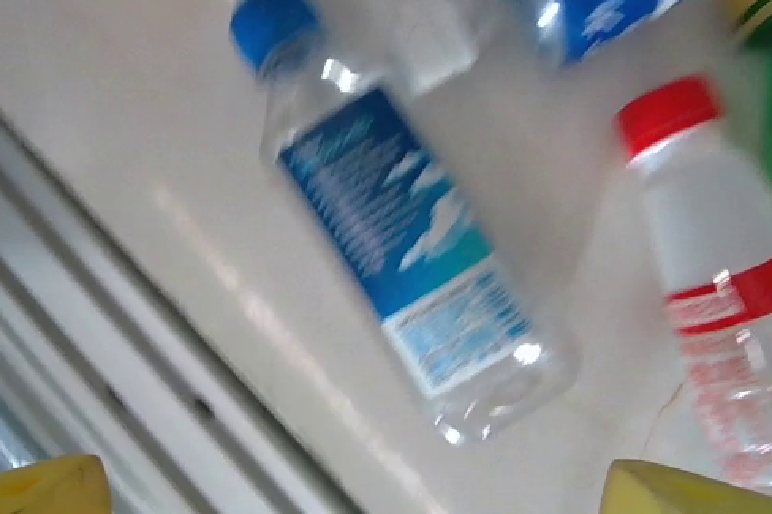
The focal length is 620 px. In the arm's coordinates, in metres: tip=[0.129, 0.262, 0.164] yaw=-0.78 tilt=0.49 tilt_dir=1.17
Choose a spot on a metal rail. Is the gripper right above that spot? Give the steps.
Metal rail: at (81, 361)
Where the gripper would land: (416, 370)
Offset right in the image ≈ -0.151 m
Offset up in the image ≈ -0.012 m
Image right, in the arm's axes = (cos(yaw), sin(yaw)) = (cos(-0.78), sin(-0.78)) = (0.711, -0.703)
Image up, in the arm's axes = (-sin(yaw), cos(yaw)) = (0.703, 0.711)
Move = offset right * image right + offset up * image up = -0.151 * (0.711, -0.703) + (-0.012) * (0.703, 0.711) = (-0.116, 0.098) m
New position = tip + move = (0.129, 0.262) + (-0.116, 0.098) = (0.013, 0.360) m
Length of the move = sqrt((-0.116)^2 + 0.098^2) = 0.152 m
Lined up (within 0.02 m)? 0.152 >= 0.02, so no
